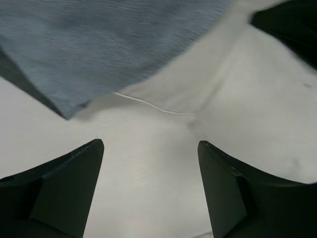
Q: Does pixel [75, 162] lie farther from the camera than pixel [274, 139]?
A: no
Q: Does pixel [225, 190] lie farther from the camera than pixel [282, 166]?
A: no
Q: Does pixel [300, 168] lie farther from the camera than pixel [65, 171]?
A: yes
